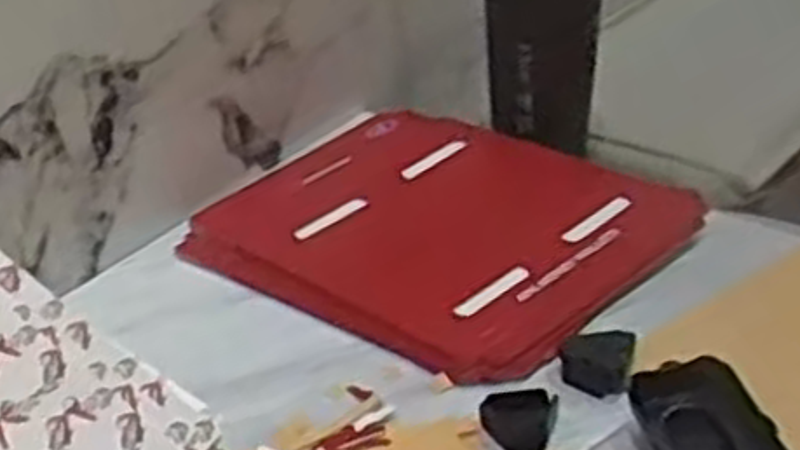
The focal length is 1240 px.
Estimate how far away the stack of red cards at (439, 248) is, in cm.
78.2
